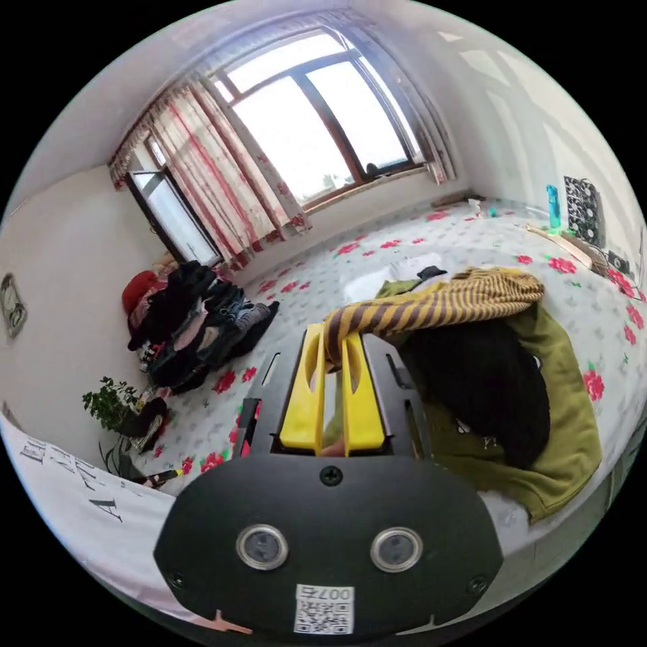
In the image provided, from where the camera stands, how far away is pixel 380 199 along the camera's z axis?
1.626m

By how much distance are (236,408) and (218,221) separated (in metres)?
2.048

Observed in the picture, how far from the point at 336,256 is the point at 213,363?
48.43 inches

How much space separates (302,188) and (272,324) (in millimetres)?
1659

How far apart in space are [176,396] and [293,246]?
1805mm

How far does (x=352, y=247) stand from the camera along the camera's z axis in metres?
1.526

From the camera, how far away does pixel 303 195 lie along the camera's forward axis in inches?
71.23

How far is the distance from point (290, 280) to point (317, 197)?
110.6cm

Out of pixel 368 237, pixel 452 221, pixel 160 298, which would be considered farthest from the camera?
pixel 368 237

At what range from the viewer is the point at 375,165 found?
5.299 feet

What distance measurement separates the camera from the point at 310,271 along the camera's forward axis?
5.004ft

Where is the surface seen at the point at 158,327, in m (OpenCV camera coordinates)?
(-0.895, 0.000, 0.792)

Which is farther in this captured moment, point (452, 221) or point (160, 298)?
point (452, 221)

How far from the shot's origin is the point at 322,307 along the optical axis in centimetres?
97.5

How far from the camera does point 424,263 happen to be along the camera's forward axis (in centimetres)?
85.6

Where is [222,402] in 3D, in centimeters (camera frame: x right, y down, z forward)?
(-47.0, 34.4, 75.7)

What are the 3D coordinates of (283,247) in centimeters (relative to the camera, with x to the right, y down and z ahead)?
(-45.5, -89.3, 197.4)

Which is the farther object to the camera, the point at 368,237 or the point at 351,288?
the point at 368,237

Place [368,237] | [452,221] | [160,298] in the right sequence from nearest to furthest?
[160,298]
[452,221]
[368,237]

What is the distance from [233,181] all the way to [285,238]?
0.877 m

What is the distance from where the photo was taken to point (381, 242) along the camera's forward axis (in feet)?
4.413

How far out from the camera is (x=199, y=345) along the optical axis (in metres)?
0.931
